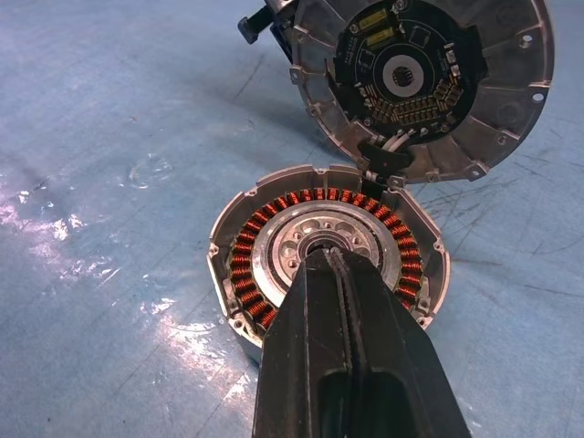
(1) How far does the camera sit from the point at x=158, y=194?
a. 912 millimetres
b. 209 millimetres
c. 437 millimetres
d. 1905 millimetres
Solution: b. 209 millimetres
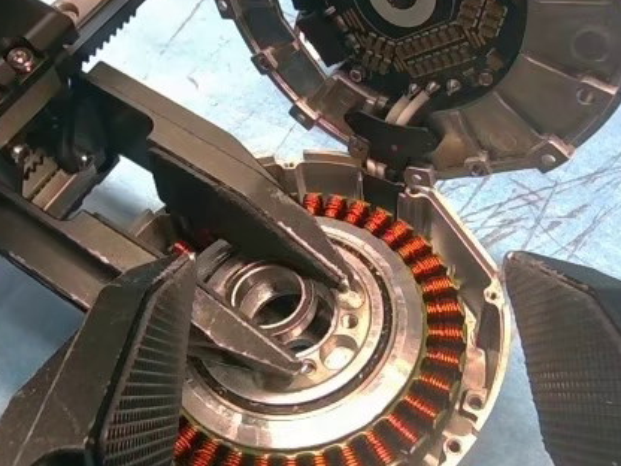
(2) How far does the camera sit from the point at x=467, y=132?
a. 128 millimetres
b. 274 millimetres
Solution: a. 128 millimetres
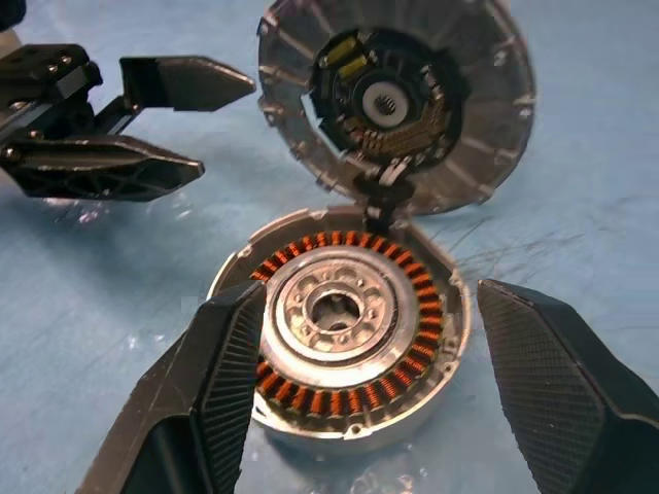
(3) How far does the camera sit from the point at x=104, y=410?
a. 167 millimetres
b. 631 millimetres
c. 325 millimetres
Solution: a. 167 millimetres
